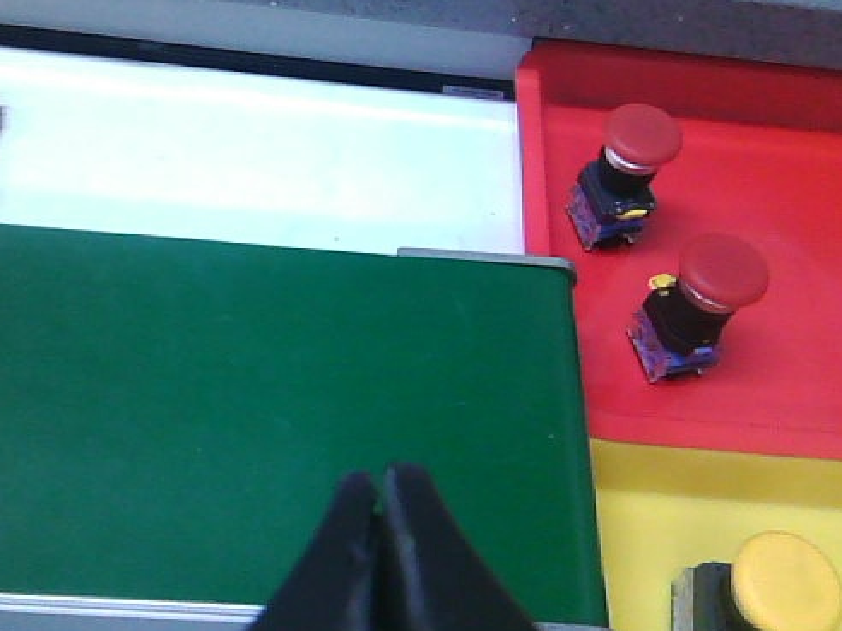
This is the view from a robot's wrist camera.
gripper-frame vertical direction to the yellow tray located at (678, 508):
Down.
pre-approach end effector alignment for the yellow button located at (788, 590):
Right by 135mm, down by 121mm.
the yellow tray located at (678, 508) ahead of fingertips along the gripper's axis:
226mm.
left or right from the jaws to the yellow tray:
Right.
